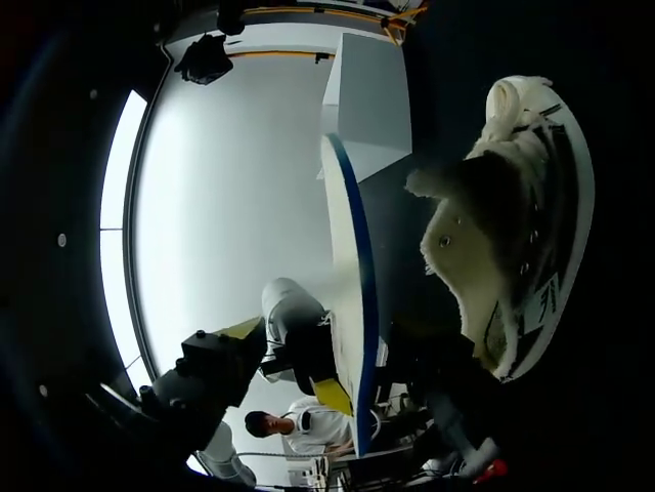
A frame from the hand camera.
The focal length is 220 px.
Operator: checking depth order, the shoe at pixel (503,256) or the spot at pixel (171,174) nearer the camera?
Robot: The shoe at pixel (503,256)
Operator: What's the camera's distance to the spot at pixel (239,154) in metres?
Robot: Approximately 1.37 meters
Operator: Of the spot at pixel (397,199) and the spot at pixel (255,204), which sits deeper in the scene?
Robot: The spot at pixel (255,204)
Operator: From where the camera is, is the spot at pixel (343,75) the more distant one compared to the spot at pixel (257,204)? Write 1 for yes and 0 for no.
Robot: 0
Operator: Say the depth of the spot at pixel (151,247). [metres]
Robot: Approximately 1.33 meters
